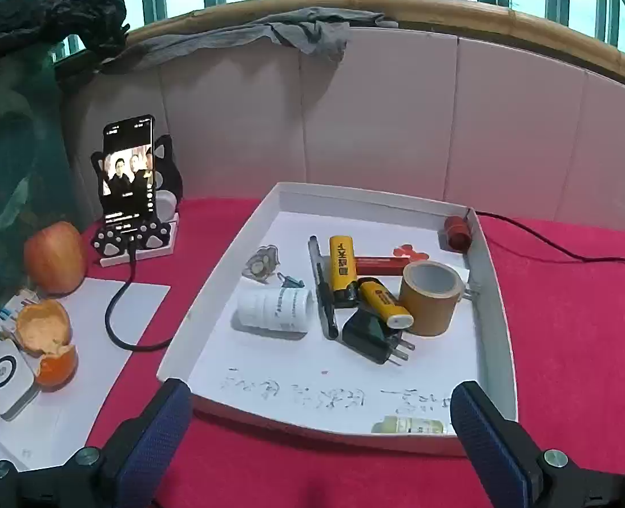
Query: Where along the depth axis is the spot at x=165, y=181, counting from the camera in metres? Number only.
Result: 0.446
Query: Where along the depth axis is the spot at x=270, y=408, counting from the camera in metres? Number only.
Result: 0.239
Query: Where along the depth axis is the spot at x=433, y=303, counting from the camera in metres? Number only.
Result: 0.268
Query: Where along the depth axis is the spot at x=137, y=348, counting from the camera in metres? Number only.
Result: 0.285
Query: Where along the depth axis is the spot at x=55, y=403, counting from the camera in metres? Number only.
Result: 0.233
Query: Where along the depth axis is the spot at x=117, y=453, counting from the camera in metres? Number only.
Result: 0.064
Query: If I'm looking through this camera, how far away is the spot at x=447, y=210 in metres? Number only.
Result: 0.414
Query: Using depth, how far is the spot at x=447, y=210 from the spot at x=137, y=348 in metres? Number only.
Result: 0.379
